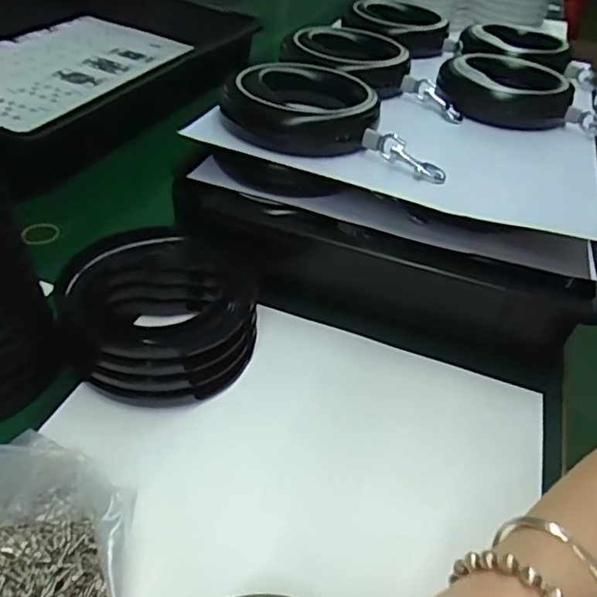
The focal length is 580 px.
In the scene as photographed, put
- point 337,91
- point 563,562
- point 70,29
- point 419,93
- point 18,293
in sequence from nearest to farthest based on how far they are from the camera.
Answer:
point 563,562, point 18,293, point 337,91, point 419,93, point 70,29

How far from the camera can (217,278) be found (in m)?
0.43

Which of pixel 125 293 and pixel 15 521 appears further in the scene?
pixel 125 293

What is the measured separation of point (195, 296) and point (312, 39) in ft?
1.03

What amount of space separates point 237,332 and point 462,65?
383 mm

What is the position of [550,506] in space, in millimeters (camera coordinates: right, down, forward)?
(129, 106, 294)

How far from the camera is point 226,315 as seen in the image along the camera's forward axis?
0.41 m

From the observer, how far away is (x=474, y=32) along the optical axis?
0.68m

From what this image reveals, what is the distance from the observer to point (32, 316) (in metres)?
0.37

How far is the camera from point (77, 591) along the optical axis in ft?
0.91

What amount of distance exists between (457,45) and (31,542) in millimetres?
662

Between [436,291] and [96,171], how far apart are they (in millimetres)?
401

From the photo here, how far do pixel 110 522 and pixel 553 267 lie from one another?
0.35 m

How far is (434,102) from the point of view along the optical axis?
22.10 inches

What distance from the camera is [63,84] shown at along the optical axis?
786 mm

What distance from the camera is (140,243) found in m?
0.44

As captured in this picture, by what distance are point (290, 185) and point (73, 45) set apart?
63.4 cm

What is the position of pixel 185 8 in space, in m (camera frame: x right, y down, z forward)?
(-0.184, -0.470, 0.937)

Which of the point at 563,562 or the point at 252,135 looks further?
the point at 252,135

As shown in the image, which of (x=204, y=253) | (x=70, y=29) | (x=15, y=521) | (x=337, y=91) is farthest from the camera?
(x=70, y=29)

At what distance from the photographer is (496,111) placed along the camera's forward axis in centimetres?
54.5

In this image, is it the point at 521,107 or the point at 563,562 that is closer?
the point at 563,562

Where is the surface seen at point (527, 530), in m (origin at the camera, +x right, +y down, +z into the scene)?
(0.105, 0.106, 0.263)
